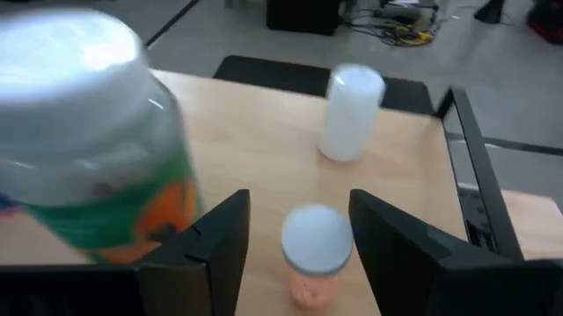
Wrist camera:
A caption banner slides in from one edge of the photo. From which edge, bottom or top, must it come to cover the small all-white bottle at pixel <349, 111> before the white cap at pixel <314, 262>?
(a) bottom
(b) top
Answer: b
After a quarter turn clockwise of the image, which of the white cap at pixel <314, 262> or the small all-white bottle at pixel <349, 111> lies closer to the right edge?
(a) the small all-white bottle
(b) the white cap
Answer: a
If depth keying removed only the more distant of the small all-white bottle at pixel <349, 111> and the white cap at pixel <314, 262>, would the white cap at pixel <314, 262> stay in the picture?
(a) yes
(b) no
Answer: a
